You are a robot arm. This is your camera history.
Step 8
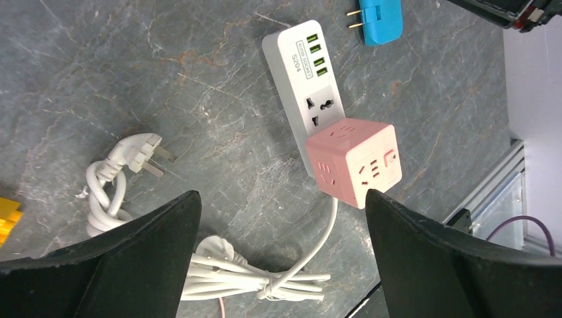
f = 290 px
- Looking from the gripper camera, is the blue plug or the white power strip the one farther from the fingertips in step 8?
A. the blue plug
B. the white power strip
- A
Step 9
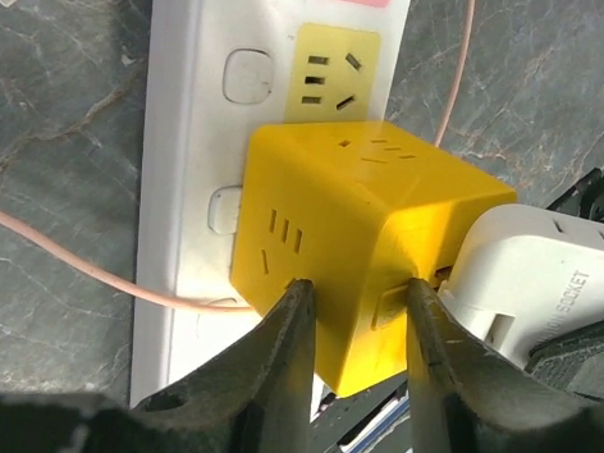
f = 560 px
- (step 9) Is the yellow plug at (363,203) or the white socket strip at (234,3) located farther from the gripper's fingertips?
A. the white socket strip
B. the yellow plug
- A
